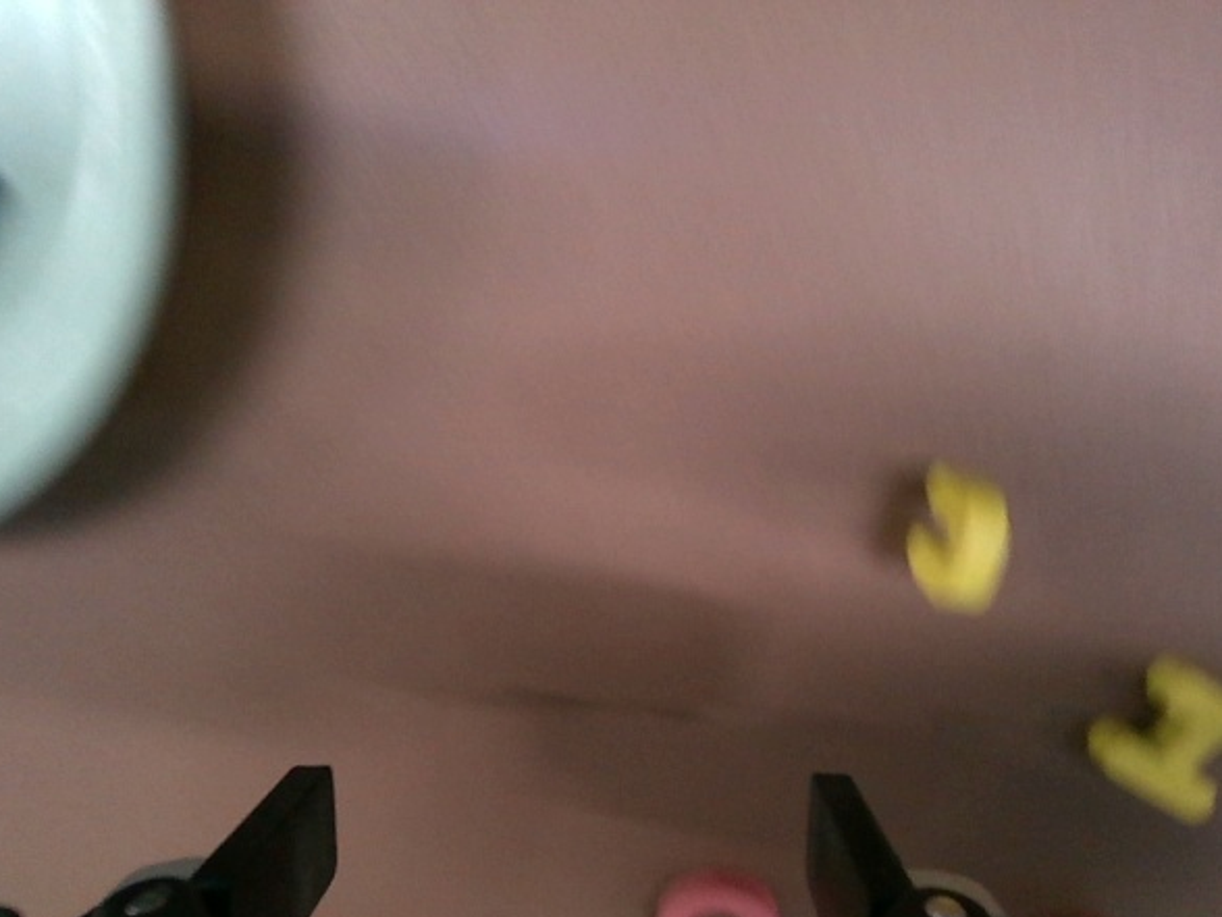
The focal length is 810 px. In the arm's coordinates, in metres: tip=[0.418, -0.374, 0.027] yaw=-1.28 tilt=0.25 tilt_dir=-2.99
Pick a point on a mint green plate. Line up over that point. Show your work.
Mint green plate: pixel (61, 84)
Going straight down, the gripper lands at: (587, 709)
Error right in the picture ~ -0.094 m
Error up in the picture ~ 0.140 m
Picture right, in the arm's axes = (cos(yaw), sin(yaw)) = (cos(-1.28), sin(-1.28)) = (0.287, -0.958)
Picture up, in the arm's axes = (-sin(yaw), cos(yaw)) = (0.958, 0.287)
Move = error right * picture right + error up * picture up = -0.094 * (0.287, -0.958) + 0.140 * (0.958, 0.287) = (0.107, 0.130) m
Goal = tip + move = (0.418, -0.374) + (0.107, 0.130) = (0.525, -0.244) m
Length of the move = sqrt(0.107**2 + 0.130**2) = 0.168 m
Lined up before the move (within 0.02 m)? 0.168 >= 0.02, so no
